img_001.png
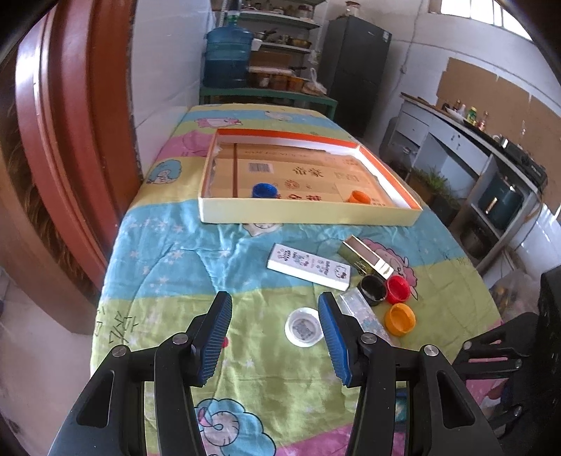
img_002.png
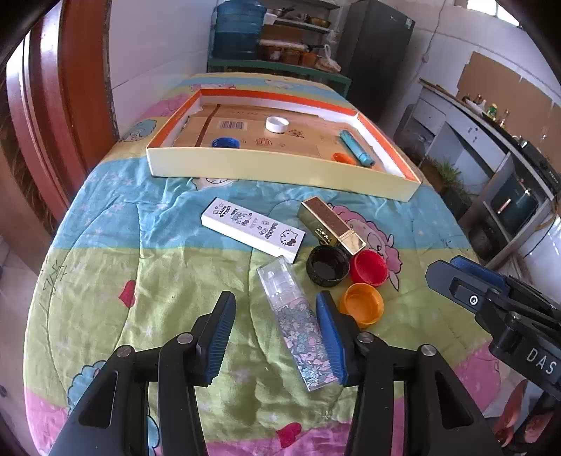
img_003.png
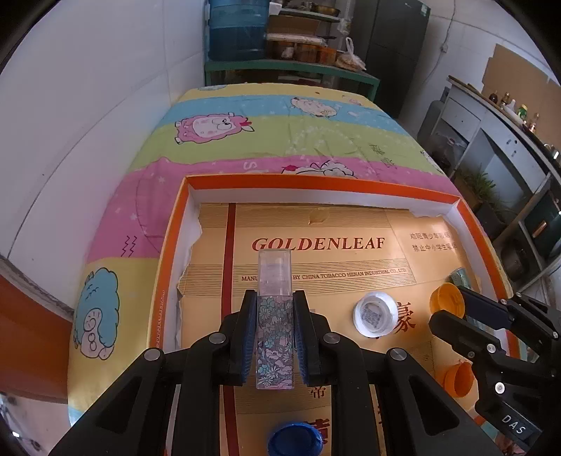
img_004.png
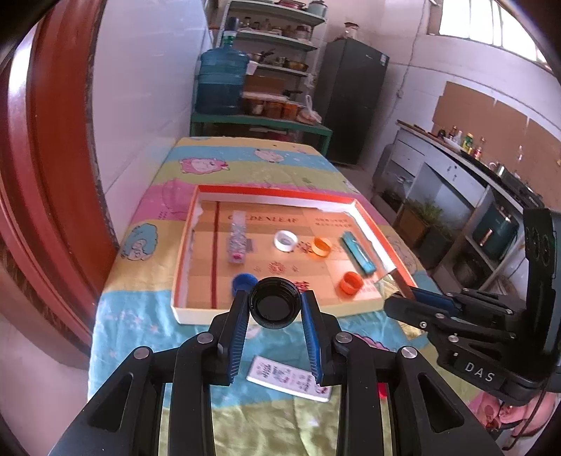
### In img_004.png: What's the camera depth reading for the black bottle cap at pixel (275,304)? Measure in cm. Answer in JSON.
{"value_cm": 12.1}

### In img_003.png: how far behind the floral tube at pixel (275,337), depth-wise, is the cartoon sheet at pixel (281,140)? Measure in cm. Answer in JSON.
{"value_cm": 15.8}

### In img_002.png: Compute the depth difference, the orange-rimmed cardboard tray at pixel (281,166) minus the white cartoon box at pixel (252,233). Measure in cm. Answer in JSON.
{"value_cm": 3.8}

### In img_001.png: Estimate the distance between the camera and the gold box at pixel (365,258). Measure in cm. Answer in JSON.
{"value_cm": 20.2}

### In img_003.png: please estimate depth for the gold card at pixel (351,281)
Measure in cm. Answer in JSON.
{"value_cm": 14.8}

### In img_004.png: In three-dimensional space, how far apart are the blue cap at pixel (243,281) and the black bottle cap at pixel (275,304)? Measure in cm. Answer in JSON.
{"value_cm": 11.6}

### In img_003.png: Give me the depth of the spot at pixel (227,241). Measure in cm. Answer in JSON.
{"value_cm": 16.0}

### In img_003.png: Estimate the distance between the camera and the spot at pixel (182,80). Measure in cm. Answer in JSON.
{"value_cm": 41.8}

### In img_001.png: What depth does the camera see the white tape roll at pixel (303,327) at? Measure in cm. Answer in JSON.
{"value_cm": 16.0}

